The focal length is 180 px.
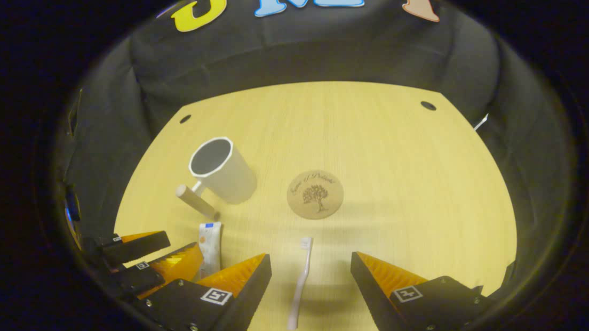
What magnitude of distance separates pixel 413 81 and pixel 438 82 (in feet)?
0.288

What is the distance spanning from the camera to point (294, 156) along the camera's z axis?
254mm

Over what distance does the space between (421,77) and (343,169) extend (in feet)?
1.369

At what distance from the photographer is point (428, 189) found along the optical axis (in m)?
0.173

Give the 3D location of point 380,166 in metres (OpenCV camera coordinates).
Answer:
(0.118, -0.001, 0.213)

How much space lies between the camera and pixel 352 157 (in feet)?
0.760

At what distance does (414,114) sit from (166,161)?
57.4 centimetres

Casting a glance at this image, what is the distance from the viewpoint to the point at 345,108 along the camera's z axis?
313mm

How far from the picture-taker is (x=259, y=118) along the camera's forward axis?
1.127 feet

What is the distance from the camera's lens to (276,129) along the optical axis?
305mm

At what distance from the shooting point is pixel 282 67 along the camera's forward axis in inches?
15.75

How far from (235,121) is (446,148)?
0.430 m

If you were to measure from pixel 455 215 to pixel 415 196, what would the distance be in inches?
2.96

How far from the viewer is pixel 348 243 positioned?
161 millimetres

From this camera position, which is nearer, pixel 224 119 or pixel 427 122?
pixel 427 122

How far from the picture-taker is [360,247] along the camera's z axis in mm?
156

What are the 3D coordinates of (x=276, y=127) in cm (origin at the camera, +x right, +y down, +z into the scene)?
(-3.4, -8.1, 30.9)

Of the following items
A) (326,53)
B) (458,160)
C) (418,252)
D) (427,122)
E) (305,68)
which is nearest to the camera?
(418,252)

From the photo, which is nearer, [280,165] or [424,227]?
[424,227]

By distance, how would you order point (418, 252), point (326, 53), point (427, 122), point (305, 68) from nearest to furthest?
point (418, 252) → point (427, 122) → point (326, 53) → point (305, 68)

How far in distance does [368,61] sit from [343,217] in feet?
1.394

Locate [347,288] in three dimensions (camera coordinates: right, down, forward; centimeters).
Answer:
(5.4, 15.3, 13.4)
